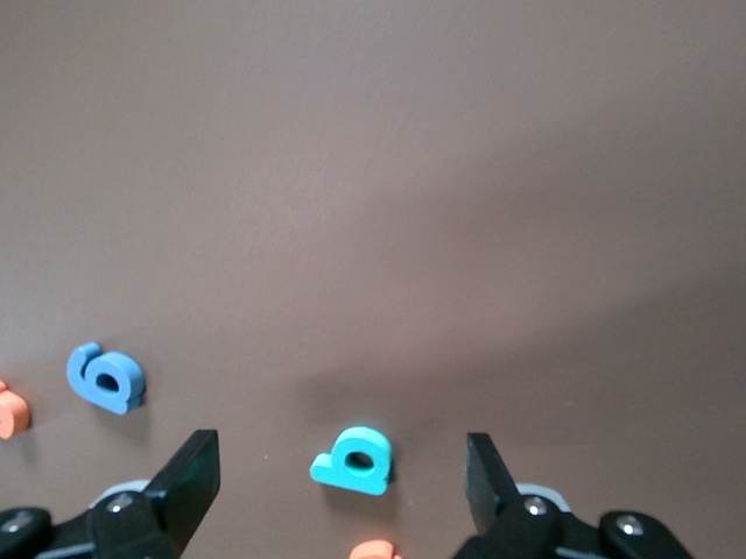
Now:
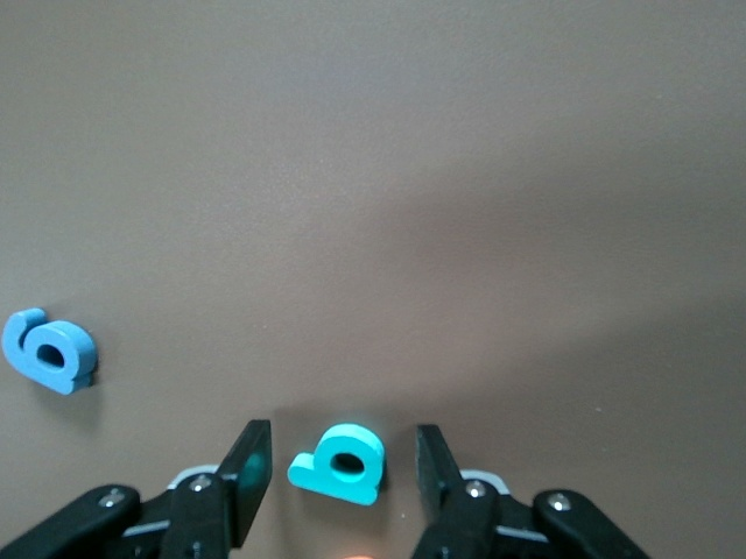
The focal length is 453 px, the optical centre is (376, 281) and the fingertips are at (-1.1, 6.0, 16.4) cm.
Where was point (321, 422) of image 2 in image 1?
[336, 426]
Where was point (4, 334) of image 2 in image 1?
[68, 367]
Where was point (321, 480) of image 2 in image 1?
[338, 476]
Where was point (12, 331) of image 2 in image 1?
[74, 364]
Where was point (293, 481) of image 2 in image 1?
[315, 478]
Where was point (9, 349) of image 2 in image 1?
[74, 379]
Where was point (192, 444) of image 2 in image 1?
[229, 450]
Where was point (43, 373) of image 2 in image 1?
[102, 397]
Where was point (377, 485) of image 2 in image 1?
[385, 477]
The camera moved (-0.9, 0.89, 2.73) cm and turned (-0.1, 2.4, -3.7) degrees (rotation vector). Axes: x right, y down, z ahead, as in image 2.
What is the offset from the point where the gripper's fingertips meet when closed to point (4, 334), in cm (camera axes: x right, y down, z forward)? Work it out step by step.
In image 1: (68, 367)
Lens distortion: small
Without the rotation = (68, 367) rotated by (0.1, -2.4, 3.7) degrees = (34, 348)
Disparity in x = 34 - 4 = 30 px
Pixels from centre = 34 - 376 = -342 px
Depth = (focal length * move right - pixels from centre * move ahead) / disparity = (453 * (-0.9) - (-342) * 2.73) / 30 = (-407.7 - (-933.66)) / 30 = 525.96 / 30 = 17.5 cm
Right of the camera ~ -14.6 cm
Down from the camera ~ 2.1 cm
Offset = (right, down, depth) - fingertips = (-14.6, 2.1, 17.5) - (-1.1, 6.0, 16.4) = (-13.5, -3.9, 1.1) cm
Is that point where the fingertips would close? no
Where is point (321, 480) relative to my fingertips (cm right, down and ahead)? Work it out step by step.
In image 1: (338, 476)
Lens distortion: small
Without the rotation = (338, 476) rotated by (0.1, -2.4, 3.7) degrees = (306, 473)
Disparity in x = 306 - 321 = -15 px
Pixels from centre = 306 - 376 = -70 px
Depth = (focal length * move right - pixels from centre * move ahead) / disparity = (453 * (-0.9) - (-70) * 2.73) / (-15) = (-407.7 - (-191.1)) / (-15) = -216.6 / (-15) = 14.4 cm
Right of the camera = (x - centre x) * depth / focal length = (321 - 376) * 14.4 / 453 = -1.7 cm
Down from the camera = (y - centre y) * depth / focal length = (480 - 281) * 14.4 / 453 = 6.3 cm
Offset = (right, down, depth) - fingertips = (-1.7, 6.3, 14.4) - (-1.1, 6.0, 16.4) = (-0.6, 0.3, -2.0) cm
Is that point where the fingertips would close? yes
